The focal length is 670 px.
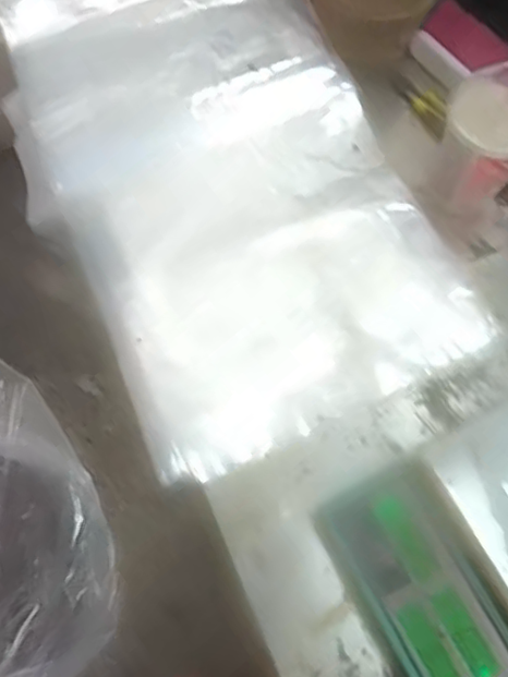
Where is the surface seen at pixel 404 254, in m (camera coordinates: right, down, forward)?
(0.165, -0.092, 0.735)

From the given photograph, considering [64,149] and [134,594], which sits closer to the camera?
[64,149]

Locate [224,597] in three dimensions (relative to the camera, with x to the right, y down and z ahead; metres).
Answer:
(-0.053, 0.449, 1.171)

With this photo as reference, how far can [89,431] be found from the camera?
4.323 feet

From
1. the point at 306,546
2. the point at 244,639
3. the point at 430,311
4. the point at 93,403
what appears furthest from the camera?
the point at 93,403

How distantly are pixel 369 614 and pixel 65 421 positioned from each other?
2.850ft

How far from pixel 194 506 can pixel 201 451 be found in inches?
24.10

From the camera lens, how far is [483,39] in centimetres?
79.4

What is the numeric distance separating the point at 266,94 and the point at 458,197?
256 millimetres

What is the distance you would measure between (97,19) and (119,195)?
10.93 inches

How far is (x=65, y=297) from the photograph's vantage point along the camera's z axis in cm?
135.5

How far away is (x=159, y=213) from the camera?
0.743m

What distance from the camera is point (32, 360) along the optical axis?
1366mm

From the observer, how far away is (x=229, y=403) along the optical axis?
68.8 centimetres

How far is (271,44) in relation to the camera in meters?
0.832

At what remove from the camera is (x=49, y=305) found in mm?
1370

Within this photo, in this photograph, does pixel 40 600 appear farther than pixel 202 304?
No

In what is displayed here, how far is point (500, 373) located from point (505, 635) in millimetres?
264

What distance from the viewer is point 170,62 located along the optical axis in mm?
803

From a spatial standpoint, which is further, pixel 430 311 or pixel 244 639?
pixel 244 639

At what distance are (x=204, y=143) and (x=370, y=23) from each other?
0.854 feet

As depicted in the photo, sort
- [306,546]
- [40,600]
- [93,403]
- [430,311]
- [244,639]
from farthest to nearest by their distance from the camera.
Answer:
[93,403] > [244,639] > [430,311] > [306,546] > [40,600]

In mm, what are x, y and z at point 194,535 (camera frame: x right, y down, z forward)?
(-109, 358, 1222)
